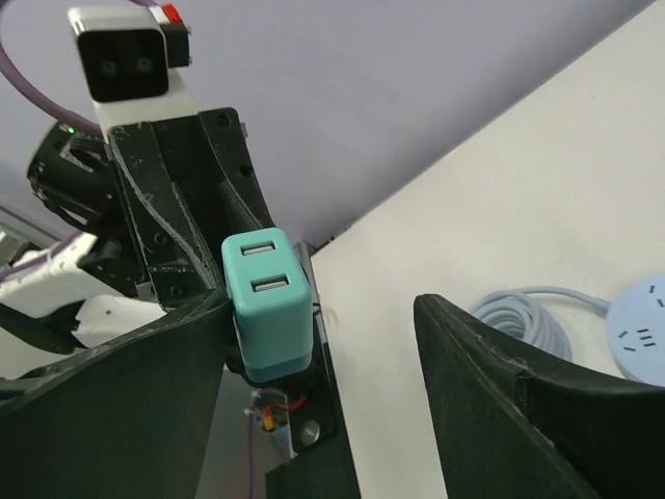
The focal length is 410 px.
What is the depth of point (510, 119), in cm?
62.2
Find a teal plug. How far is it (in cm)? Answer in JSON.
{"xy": [266, 280], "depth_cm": 14.0}
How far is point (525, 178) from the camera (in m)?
0.54
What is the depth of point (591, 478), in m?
0.06
